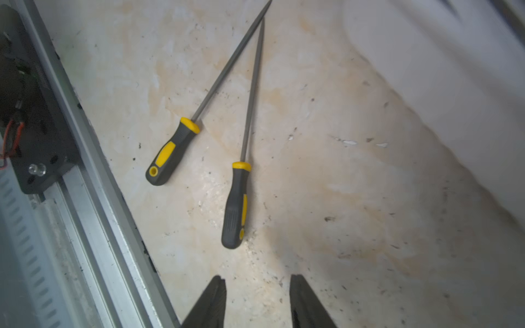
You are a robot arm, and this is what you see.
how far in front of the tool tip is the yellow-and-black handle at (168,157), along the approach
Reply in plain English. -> Measured along the approach axis, the fingertips are short of the yellow-and-black handle at (168,157) by 7.9 cm.
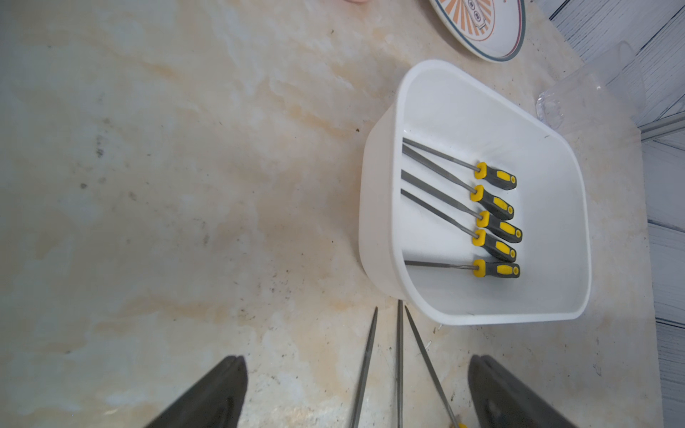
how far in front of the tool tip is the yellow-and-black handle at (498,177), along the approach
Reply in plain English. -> Measured along the approach axis, the fingertips are short of the yellow-and-black handle at (498,177) by 18.8 cm.
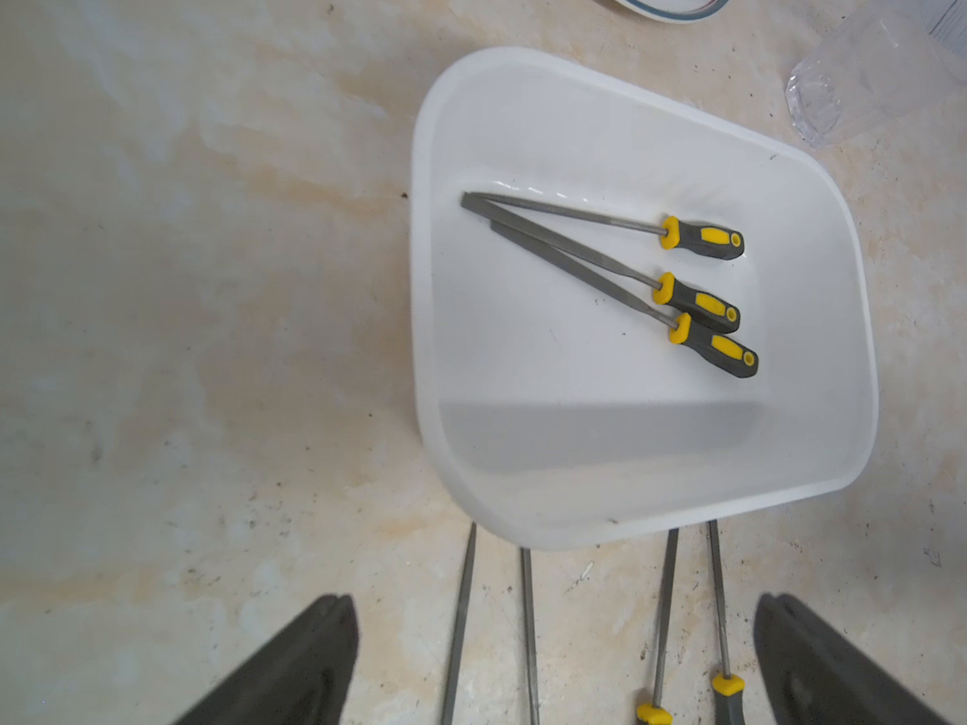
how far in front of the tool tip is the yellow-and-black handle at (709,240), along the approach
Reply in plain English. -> Measured along the approach axis, the fingertips are short of the yellow-and-black handle at (709,240) by 19.1 cm.
